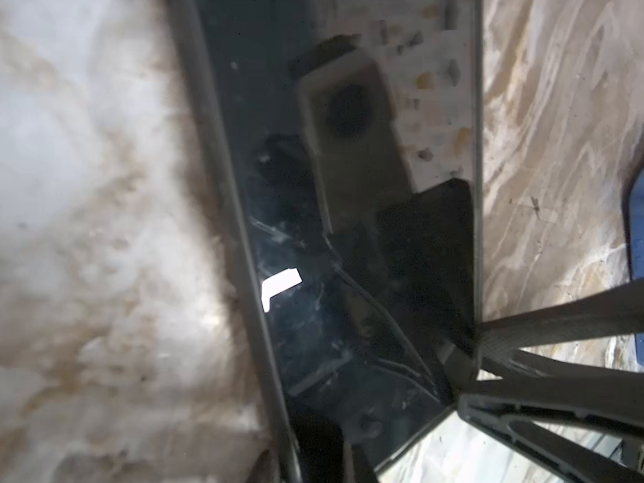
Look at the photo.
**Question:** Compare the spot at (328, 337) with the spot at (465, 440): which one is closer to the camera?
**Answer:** the spot at (328, 337)

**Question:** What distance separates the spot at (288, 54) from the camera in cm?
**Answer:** 7.2 centimetres

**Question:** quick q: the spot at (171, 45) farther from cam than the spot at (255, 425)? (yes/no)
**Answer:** no

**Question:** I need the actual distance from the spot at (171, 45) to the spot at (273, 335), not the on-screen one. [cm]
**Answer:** 5.6 centimetres

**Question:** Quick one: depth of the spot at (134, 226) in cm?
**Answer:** 6.8 centimetres

